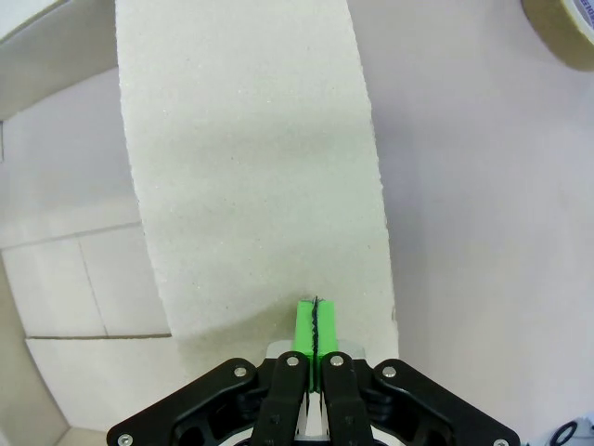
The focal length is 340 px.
Relative to the camera, the spot at pixel <330, 367> sits at a depth of 3.9 inches.
The estimated depth of the spot at pixel <312, 310> from the camera is 5.4 inches.
The z-distance from the camera to the spot at pixel <414, 409> is 3.3 inches.
